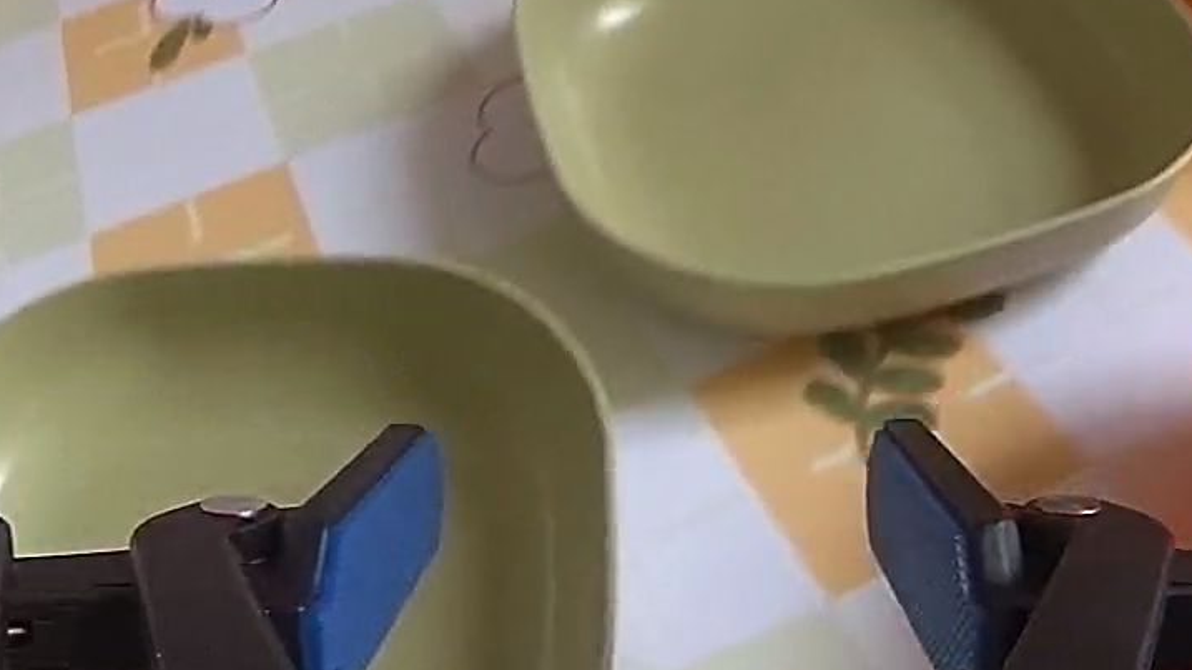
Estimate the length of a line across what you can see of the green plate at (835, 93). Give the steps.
Actual size ≈ 14.8 cm
Opposite edges: (551, 161), (1180, 4)
Apparent size = √((1180 - 551)² + (161 - 4)²) = 648 px
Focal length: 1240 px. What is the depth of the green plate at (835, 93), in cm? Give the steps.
Distance from the camera = focal length · actual size / apparent size = 1240 · 14.8 / 648 = 28.3 cm
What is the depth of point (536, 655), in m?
0.192
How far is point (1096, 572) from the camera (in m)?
0.082
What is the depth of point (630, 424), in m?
0.240
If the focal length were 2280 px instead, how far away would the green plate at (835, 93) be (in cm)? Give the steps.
Distance from the camera = focal length · actual size / apparent size = 2280 · 14.8 / 648 = 52.1 cm
